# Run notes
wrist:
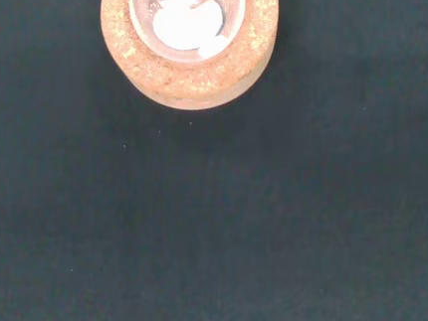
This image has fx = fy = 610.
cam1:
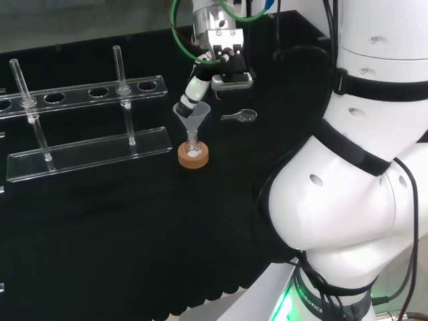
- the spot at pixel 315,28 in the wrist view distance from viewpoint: 11.6 in.
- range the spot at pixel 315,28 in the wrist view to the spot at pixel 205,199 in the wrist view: 3.8 in.
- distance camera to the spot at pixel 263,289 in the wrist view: 11.0 in.
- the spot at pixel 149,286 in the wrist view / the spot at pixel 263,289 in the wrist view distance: 2.1 in.
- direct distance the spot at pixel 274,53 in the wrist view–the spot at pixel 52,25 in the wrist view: 4.4 in.
